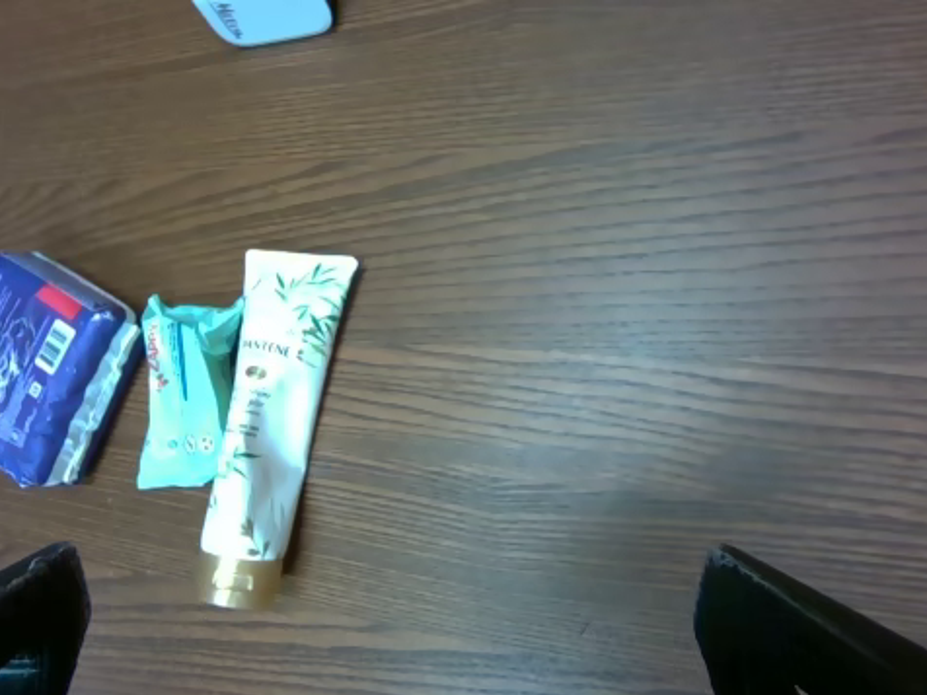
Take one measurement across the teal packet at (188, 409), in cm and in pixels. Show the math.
Actual size ~ 11.6 cm
Endpoints: (186, 485), (193, 306)
Size in pixels = sqrt((193 - 186)**2 + (485 - 306)**2) = 179 px
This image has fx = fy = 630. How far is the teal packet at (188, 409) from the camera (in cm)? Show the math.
Depth = focal length * actual size / size in pixels = 630 * 11.6 / 179 = 40.8 cm
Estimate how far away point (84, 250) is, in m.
0.486
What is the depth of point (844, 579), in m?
0.294
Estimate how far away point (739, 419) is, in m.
0.317
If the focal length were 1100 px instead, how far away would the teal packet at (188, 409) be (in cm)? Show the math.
Depth = focal length * actual size / size in pixels = 1100 * 11.6 / 179 = 71.3 cm
